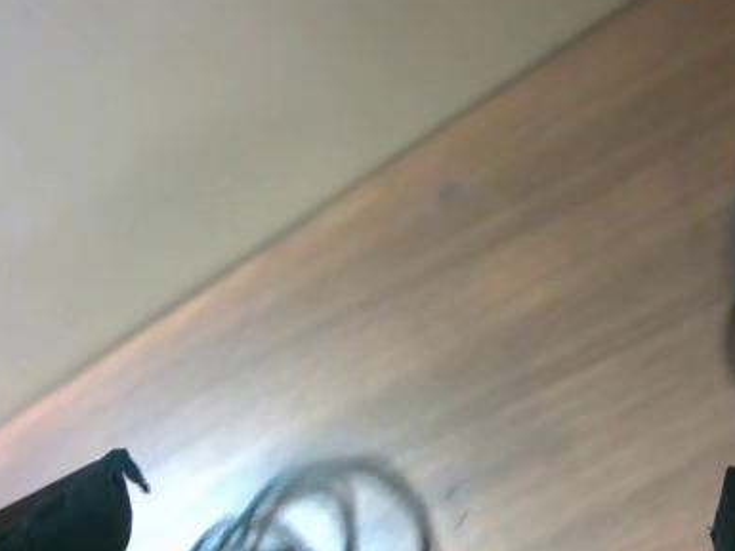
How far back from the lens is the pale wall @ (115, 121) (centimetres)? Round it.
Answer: About 44 centimetres from the camera.
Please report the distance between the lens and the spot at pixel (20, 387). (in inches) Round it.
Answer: The spot at pixel (20, 387) sits about 26 inches away.
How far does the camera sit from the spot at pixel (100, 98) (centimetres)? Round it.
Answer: 42 centimetres from the camera.
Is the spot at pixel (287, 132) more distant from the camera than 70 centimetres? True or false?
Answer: false
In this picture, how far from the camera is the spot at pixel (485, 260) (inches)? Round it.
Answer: About 19 inches.
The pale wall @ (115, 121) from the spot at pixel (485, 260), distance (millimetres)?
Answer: 287 millimetres or so.
